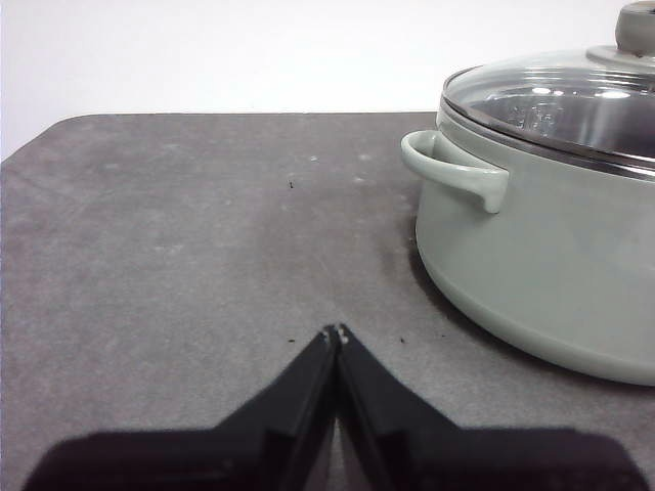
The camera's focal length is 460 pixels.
The camera is separated from the dark grey table at [183, 234] by 42 cm.
Measured from the camera, the point at [446, 50] is 73 cm away.
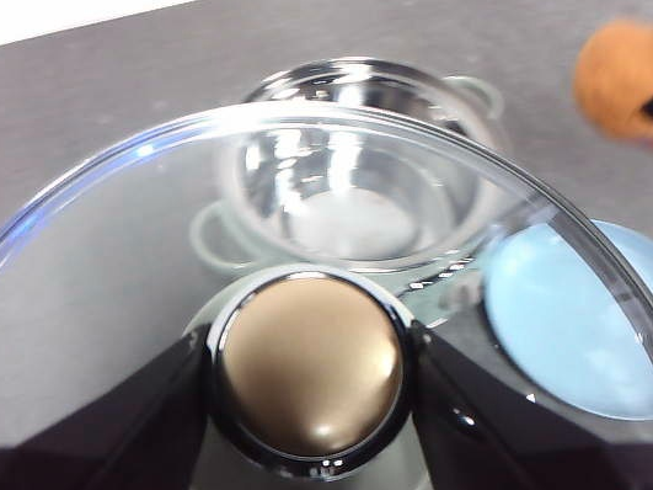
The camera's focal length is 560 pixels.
The camera is separated from the point at [49, 179] by 61 cm.
Measured from the camera, the point at [470, 324] is 52 cm away.
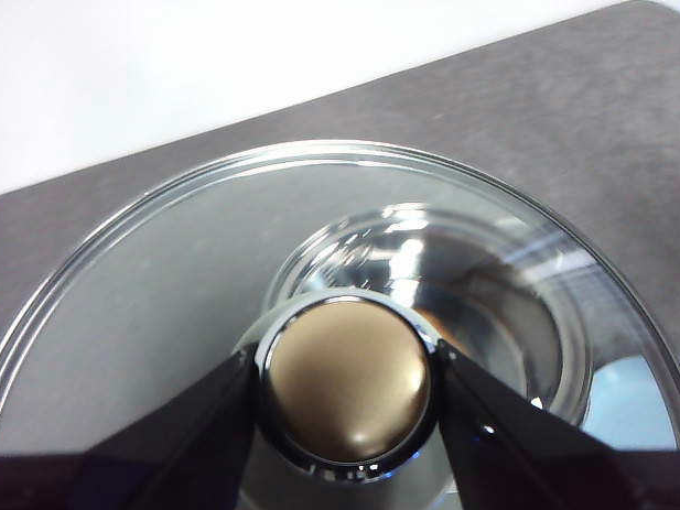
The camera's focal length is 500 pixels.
The camera is separated from the point at [623, 176] by 65 cm.
Measured from the camera, the point at [273, 78] is 74 cm away.
